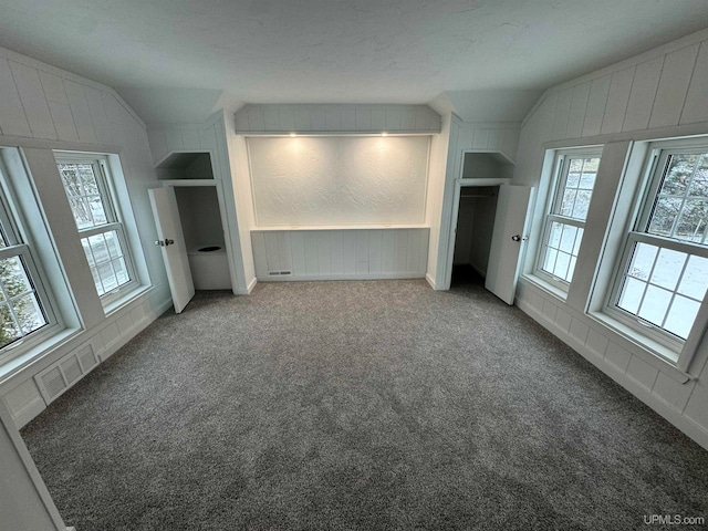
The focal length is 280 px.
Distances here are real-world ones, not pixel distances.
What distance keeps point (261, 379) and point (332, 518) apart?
44.7 inches

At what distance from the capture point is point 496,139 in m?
3.32

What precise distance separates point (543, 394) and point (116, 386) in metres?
3.22

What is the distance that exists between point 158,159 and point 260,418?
3033 millimetres

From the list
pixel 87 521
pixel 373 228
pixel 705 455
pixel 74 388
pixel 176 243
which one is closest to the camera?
pixel 87 521

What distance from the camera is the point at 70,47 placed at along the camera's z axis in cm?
175

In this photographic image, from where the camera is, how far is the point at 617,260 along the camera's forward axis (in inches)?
89.7

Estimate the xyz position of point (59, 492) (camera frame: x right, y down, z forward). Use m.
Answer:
(-1.51, 1.17, 1.45)

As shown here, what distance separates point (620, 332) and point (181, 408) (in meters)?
3.28

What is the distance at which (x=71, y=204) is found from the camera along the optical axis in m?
2.39

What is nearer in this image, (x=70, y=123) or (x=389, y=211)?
(x=70, y=123)

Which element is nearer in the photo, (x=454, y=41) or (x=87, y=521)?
(x=87, y=521)

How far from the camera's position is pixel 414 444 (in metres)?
1.69

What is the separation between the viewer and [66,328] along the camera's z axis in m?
2.26

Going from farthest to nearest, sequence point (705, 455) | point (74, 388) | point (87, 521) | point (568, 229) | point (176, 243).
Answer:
point (176, 243)
point (568, 229)
point (74, 388)
point (705, 455)
point (87, 521)

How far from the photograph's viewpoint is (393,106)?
3416 mm

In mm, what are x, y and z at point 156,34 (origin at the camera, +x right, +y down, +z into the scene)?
(-1137, -1328, 1620)

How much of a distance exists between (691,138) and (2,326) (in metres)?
4.66

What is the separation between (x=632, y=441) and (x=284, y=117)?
13.6 ft

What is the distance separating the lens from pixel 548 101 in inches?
110

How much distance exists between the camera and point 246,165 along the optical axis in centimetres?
377

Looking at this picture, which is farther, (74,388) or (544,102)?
(544,102)

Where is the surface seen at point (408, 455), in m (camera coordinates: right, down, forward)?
(0.32, 1.10, 1.62)
